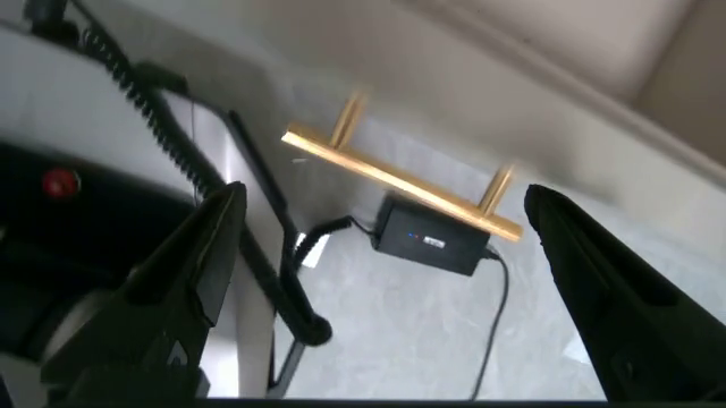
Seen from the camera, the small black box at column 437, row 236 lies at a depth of 29.4 inches.
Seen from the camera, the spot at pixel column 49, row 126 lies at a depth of 14.7 inches.
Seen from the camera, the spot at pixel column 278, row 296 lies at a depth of 18.6 inches.
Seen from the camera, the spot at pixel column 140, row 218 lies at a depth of 16.6 inches.
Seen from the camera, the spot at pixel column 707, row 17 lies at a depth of 10.3 inches.
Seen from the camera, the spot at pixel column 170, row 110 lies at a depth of 14.7 inches.
